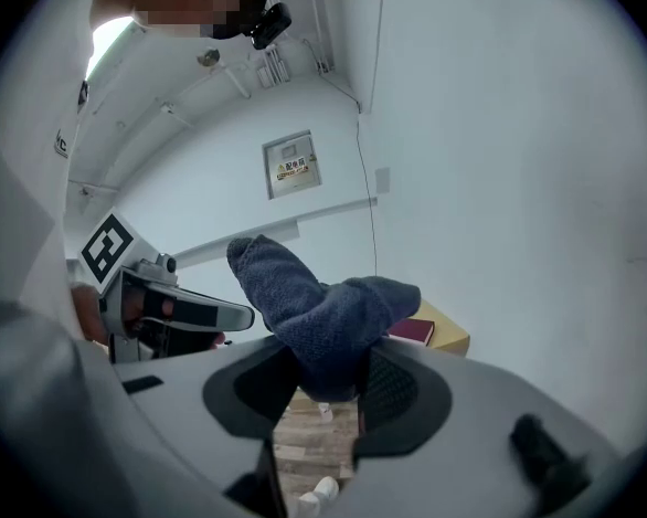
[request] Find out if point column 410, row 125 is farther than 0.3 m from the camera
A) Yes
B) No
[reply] A)
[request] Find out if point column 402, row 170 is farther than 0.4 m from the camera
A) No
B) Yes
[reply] B)
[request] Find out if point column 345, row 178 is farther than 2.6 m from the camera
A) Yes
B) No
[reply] B)
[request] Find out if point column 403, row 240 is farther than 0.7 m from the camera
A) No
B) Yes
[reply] B)
